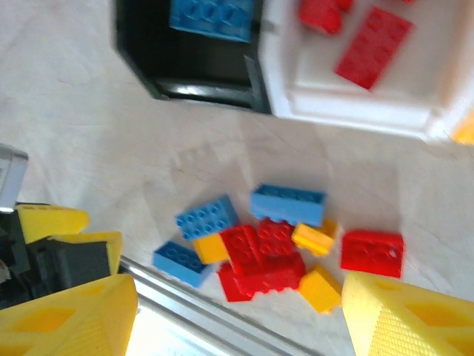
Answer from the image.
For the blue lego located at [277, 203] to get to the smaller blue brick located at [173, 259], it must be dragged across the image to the left.
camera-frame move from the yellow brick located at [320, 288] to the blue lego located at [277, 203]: 4.4 centimeters to the left, 8.2 centimeters up and 2.2 centimeters back
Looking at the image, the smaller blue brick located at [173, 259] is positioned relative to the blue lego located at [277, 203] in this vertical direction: down.
